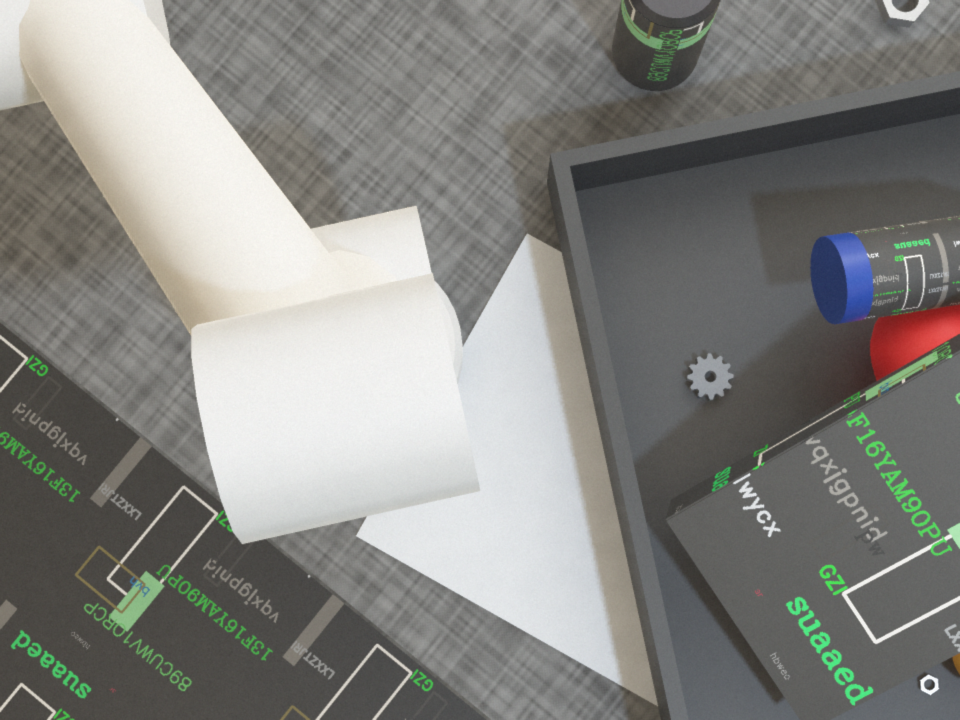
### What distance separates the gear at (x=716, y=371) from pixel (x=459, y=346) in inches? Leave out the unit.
6.0

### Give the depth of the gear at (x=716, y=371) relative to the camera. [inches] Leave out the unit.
42.4

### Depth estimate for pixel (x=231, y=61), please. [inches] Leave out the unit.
44.0

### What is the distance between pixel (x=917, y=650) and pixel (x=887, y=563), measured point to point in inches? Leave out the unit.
2.1

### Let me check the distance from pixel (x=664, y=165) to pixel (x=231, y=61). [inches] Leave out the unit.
10.7

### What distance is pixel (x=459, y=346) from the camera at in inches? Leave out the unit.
41.7

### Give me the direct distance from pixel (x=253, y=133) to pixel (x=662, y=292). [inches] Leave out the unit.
10.5

